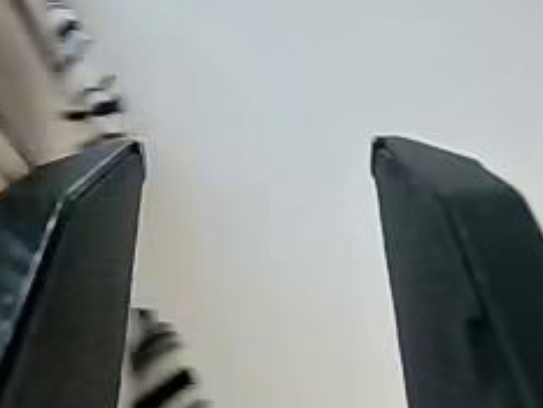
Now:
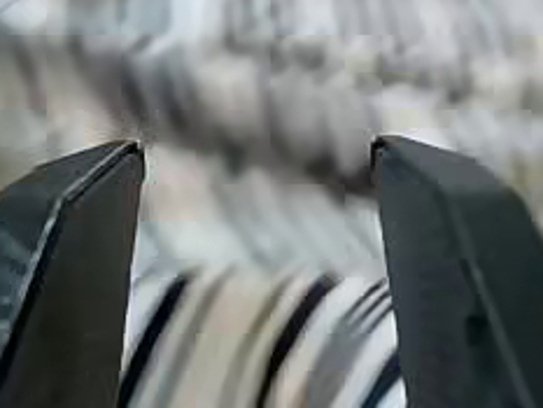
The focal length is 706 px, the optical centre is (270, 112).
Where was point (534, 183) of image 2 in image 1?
hidden
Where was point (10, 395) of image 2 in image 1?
on the gripper
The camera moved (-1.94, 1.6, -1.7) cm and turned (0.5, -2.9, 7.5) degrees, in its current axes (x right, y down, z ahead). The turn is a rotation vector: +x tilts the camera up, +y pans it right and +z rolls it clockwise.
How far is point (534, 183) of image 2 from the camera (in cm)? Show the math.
Same point in image 1: hidden, so can't triangulate
Depth by eye ≈ 20.1 cm
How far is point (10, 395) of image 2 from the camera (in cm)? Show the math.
Same point in image 1: it moves with the camera, so can't triangulate
Depth by eye ≈ 5.7 cm
